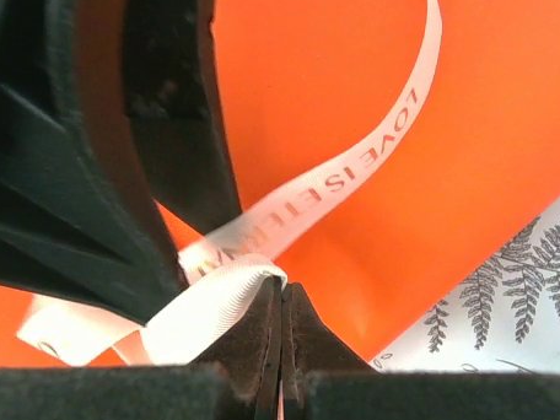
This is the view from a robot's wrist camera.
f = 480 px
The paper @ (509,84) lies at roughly 8 in from the camera.
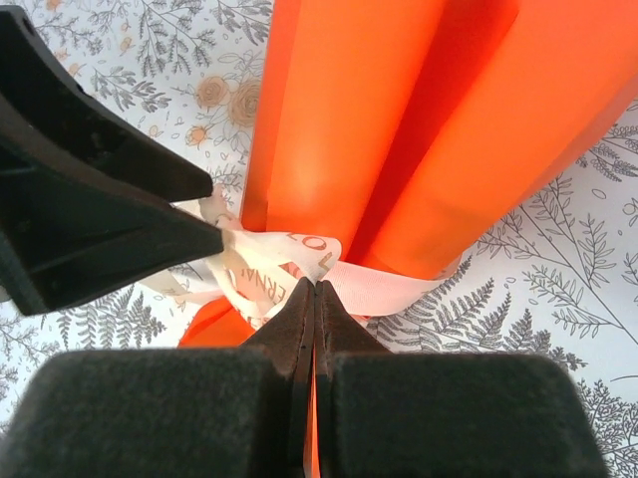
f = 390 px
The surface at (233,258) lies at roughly 8 in from the camera.
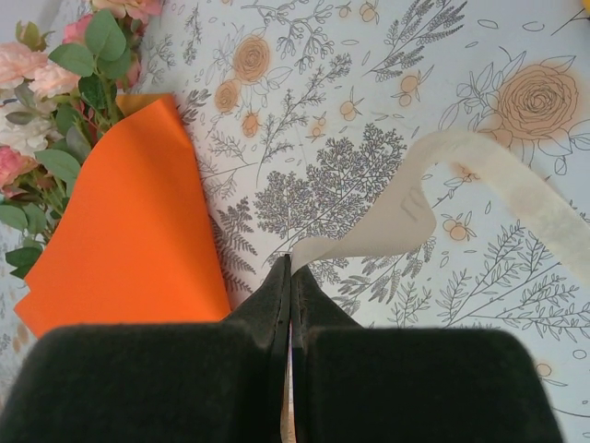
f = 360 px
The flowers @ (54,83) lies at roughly 15 in from the camera.
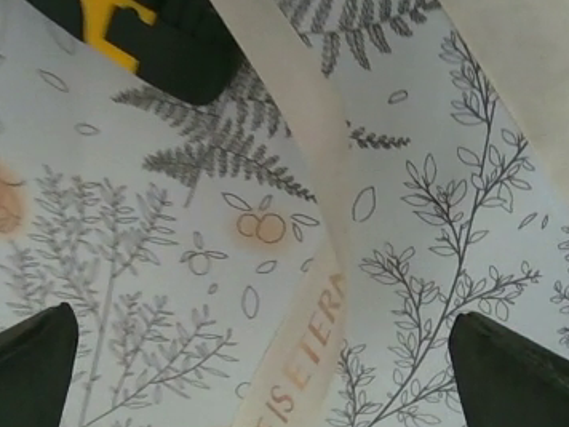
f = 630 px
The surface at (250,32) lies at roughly 6 in from the camera.
